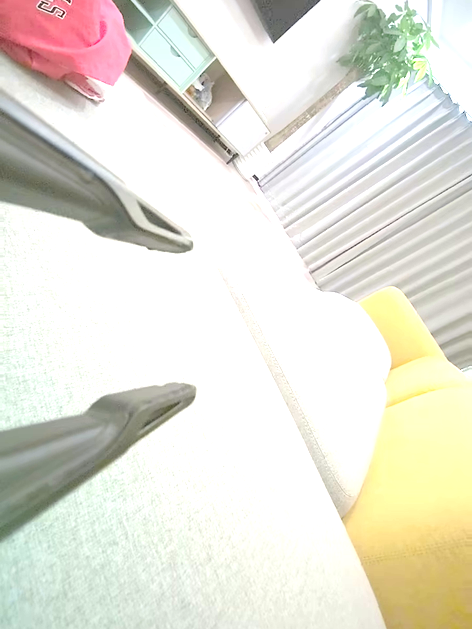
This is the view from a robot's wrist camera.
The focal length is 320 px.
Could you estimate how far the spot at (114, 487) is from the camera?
About 180 millimeters.
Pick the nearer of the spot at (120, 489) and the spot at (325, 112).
The spot at (120, 489).
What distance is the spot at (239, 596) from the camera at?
About 212 millimeters.
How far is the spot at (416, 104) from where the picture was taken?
About 3342 millimeters.
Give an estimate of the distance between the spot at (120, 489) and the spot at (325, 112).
About 4103 millimeters.
